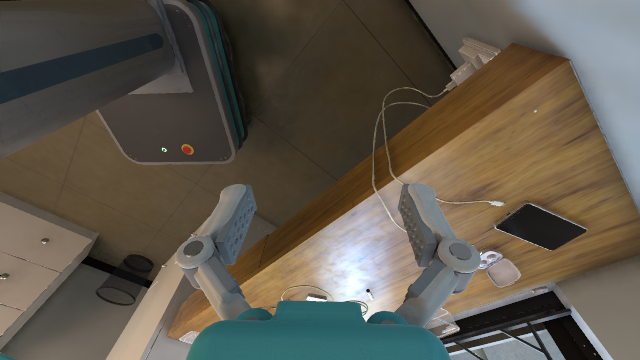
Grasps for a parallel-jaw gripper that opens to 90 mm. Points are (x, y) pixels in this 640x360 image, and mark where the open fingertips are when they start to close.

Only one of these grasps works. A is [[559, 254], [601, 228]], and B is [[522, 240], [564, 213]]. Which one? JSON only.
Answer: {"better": "B", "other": "misses"}

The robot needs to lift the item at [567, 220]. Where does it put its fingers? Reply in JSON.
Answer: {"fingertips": [[521, 240], [563, 213]]}

